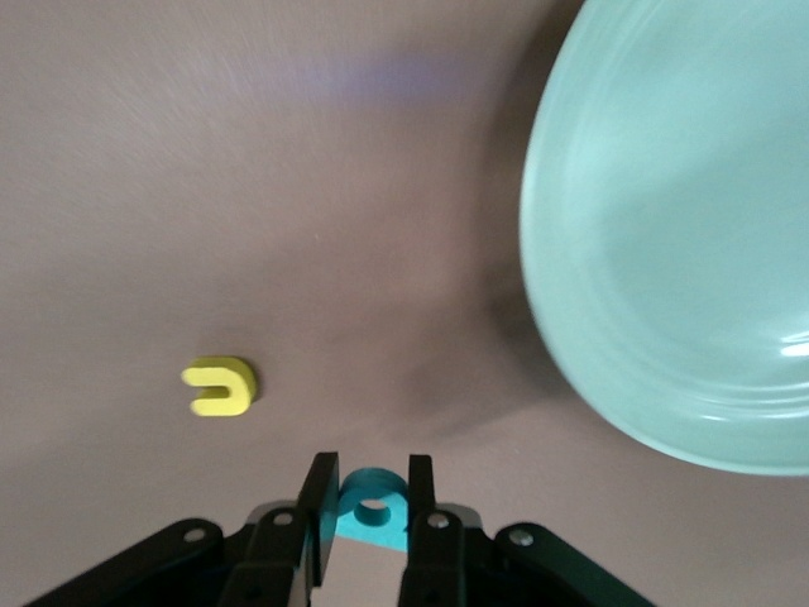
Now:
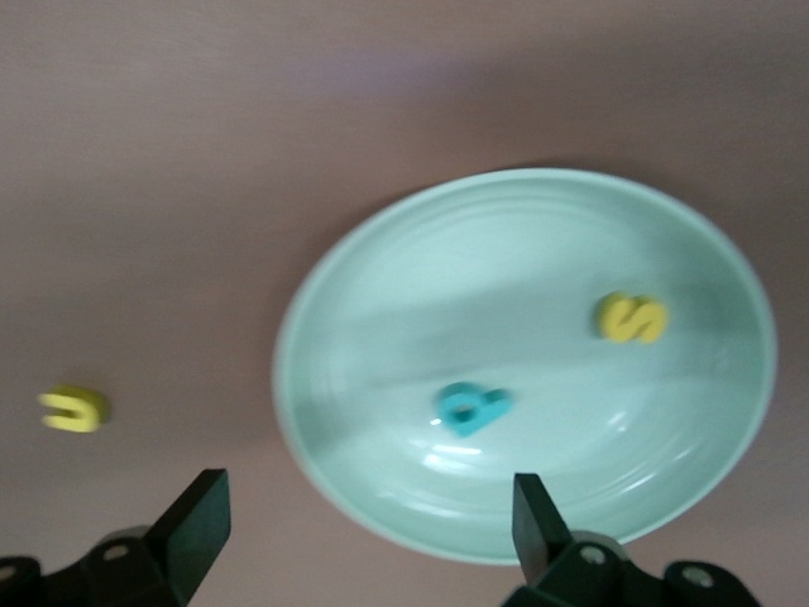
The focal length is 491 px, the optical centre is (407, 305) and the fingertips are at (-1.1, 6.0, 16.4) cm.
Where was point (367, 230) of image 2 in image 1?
out of view
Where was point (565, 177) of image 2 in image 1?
out of view
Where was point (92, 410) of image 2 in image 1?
[242, 383]
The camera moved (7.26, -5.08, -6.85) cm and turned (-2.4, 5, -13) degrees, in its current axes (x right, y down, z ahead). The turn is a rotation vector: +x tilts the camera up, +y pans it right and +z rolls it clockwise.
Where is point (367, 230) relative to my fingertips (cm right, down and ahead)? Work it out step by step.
In image 1: out of view, so can't triangulate
Depth by eye ≈ 17.3 cm
Right of the camera = (x - centre x) × depth / focal length = (367 - 407) × 17.3 / 491 = -1.4 cm
Down from the camera = (y - centre y) × depth / focal length = (230 - 305) × 17.3 / 491 = -2.6 cm
From the fingertips = (right, down, depth) - fingertips = (-1.4, -2.6, 17.3) - (-1.1, 6.0, 16.4) = (-0.3, -8.6, 0.9) cm
Between the fingers? no
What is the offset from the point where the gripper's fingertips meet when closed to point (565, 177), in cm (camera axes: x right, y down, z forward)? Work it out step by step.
In image 1: out of view, so can't triangulate
Depth by eye ≈ 16.1 cm
Right of the camera = (x - centre x) × depth / focal length = (565 - 407) × 16.1 / 491 = 5.2 cm
Down from the camera = (y - centre y) × depth / focal length = (177 - 305) × 16.1 / 491 = -4.2 cm
From the fingertips = (right, down, depth) - fingertips = (5.2, -4.2, 16.1) - (-1.1, 6.0, 16.4) = (6.3, -10.2, -0.3) cm
Between the fingers? no
